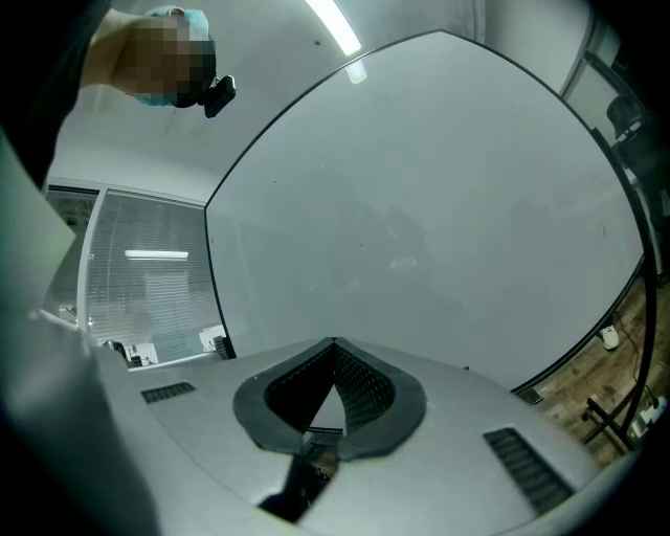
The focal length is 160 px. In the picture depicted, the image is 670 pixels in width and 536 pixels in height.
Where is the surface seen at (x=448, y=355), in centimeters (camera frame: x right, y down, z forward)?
(15.9, 12.6, 17.6)

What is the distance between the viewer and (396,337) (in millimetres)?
212

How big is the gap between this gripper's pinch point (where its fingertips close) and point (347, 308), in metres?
0.147

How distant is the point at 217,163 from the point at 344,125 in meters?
1.365

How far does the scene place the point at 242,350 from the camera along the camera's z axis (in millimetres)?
387

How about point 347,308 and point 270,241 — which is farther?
point 270,241

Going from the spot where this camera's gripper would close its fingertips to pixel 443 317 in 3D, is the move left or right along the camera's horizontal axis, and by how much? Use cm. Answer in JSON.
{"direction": "right", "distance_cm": 15.4}

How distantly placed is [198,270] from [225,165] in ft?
3.027

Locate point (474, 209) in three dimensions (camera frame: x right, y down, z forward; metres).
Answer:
(0.194, -0.077, 0.171)

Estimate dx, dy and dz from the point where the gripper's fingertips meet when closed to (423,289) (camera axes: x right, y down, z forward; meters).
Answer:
(0.129, -0.020, 0.094)

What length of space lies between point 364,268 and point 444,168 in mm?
201

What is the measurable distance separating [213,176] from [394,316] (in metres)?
1.701

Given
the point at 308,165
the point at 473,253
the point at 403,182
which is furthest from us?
the point at 308,165

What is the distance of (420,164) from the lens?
0.206 metres

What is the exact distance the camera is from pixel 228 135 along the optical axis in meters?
0.845

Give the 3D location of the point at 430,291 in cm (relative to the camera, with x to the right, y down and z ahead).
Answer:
(13.1, 3.6, 19.6)

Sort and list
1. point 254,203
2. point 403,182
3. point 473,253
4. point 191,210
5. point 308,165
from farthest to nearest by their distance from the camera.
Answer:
1. point 191,210
2. point 254,203
3. point 308,165
4. point 403,182
5. point 473,253

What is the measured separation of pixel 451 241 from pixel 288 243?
28.6 cm

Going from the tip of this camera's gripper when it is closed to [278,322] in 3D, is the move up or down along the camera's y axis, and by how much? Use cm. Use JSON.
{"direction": "down", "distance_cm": 7.1}

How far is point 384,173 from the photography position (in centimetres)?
23.2

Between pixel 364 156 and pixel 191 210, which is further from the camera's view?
pixel 191 210

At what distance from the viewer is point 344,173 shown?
10.47 inches

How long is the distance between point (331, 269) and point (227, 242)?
0.377m

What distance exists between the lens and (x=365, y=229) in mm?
243

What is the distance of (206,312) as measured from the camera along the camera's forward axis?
0.951 m

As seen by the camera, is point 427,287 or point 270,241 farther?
point 270,241

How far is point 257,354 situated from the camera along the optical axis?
338mm
